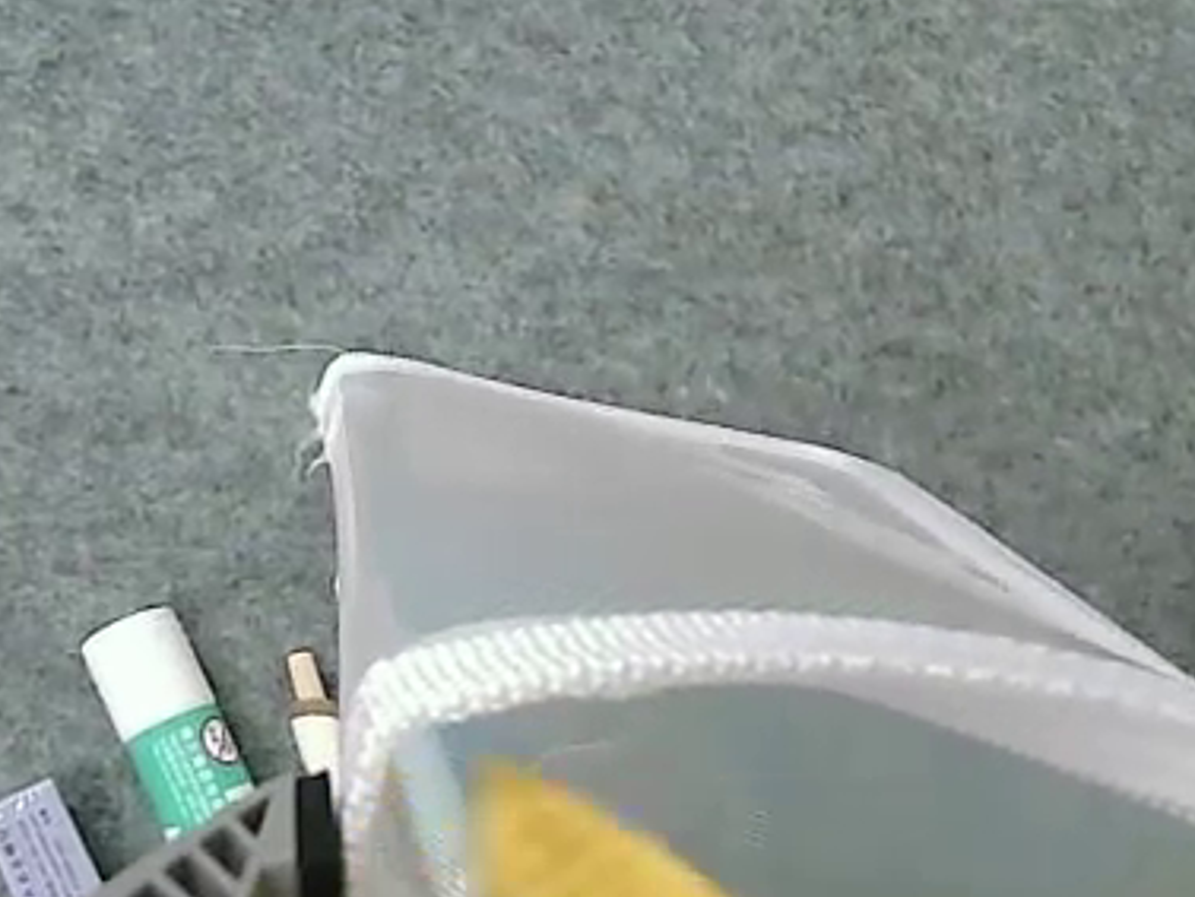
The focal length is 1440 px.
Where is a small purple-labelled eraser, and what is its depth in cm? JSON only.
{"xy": [39, 851], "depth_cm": 26.7}
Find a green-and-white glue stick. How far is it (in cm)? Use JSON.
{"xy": [166, 759], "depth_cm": 27.4}
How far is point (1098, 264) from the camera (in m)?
0.364
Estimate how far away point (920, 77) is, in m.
0.368
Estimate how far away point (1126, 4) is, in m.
0.387
